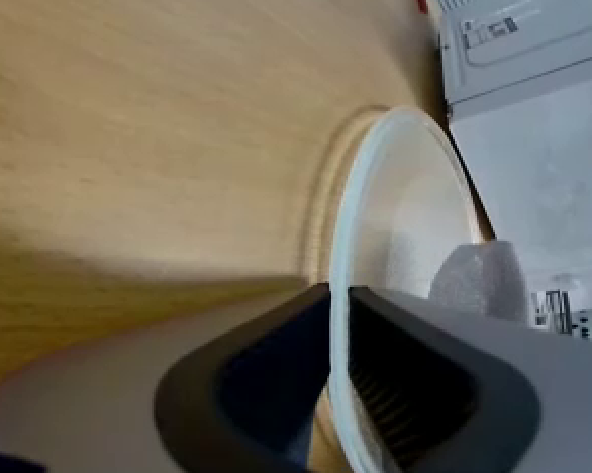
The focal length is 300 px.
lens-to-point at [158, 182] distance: 8.2 cm.
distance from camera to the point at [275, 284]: 11.2 cm.
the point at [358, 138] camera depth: 16.5 cm.
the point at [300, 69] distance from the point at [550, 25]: 31.0 cm.
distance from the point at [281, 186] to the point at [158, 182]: 4.9 cm.
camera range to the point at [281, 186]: 11.7 cm.
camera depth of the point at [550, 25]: 20.4 cm.
